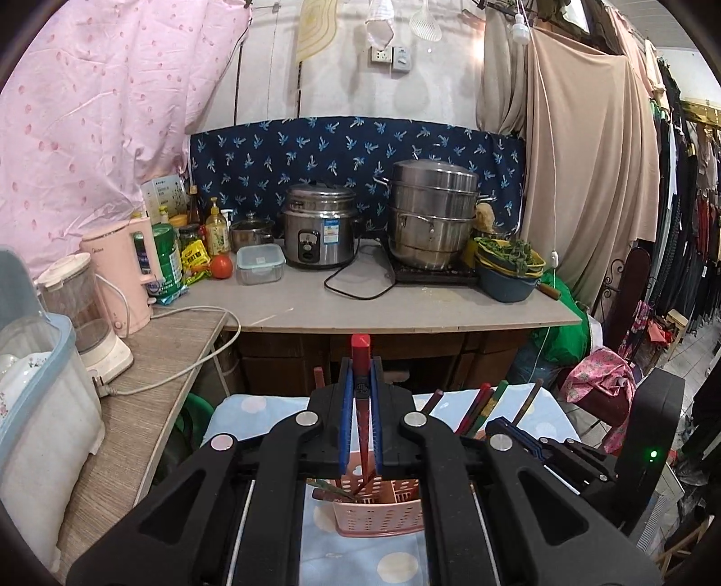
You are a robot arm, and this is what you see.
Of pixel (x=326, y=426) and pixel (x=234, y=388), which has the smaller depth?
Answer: pixel (x=326, y=426)
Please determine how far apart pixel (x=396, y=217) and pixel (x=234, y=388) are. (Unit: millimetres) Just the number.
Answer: 745
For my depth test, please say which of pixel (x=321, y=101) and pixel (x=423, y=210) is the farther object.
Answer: pixel (x=321, y=101)
